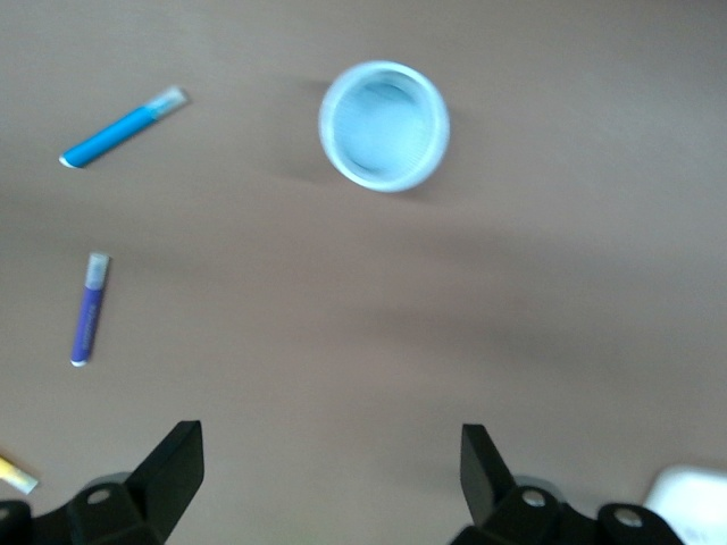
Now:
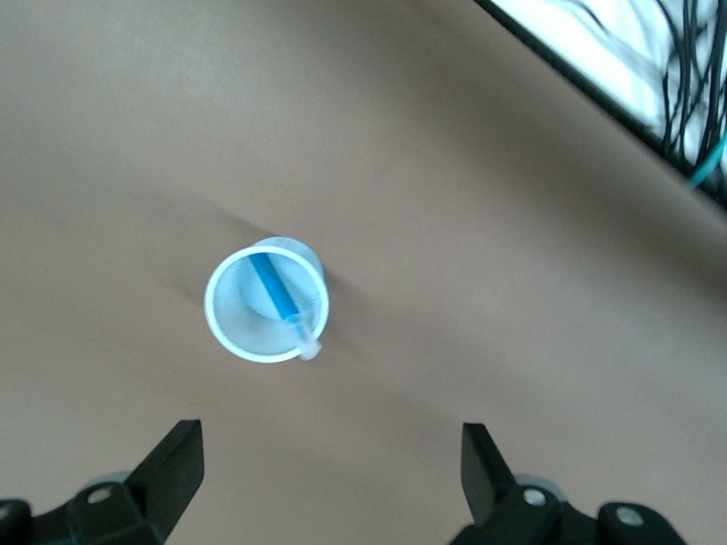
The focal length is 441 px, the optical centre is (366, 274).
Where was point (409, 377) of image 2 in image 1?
[531, 183]
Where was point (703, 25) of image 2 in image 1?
out of view
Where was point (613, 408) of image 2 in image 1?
out of view
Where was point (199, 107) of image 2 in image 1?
out of view
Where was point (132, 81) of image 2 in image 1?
out of view
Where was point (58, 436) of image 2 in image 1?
[232, 342]
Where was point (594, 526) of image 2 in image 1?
on the gripper
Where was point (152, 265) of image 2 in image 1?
[252, 157]
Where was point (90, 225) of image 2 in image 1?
[186, 139]
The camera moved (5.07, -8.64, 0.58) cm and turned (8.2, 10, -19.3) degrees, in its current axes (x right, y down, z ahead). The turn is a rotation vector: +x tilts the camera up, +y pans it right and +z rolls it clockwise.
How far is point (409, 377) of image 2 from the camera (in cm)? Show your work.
In image 1: (531, 183)
Lens distortion: small
With the camera's turn undone = (531, 183) rotated by (-8.2, -10, 19.3) degrees = (457, 293)
Shift in y = 293 - 377 = -84 px
Pixels from centre = 293 - 274 = 19 px
Depth = (focal length * move down - pixels from centre * move ahead) / shift = (441 * (-8.64) - 19 * 0.58) / (-84) = (-3810.24 - 11.02) / (-84) = -3821.26 / (-84) = 45.5 cm
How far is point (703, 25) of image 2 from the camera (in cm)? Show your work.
In image 1: out of view, so can't triangulate
Depth: about 40.2 cm
